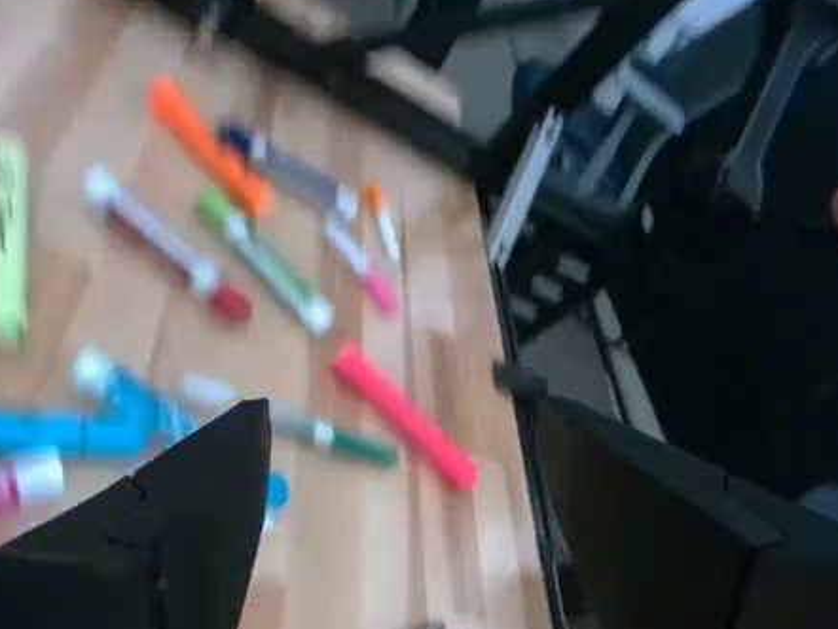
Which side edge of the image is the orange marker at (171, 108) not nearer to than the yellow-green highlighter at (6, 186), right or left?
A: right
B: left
B
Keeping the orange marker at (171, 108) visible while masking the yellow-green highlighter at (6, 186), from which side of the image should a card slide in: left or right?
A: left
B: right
A
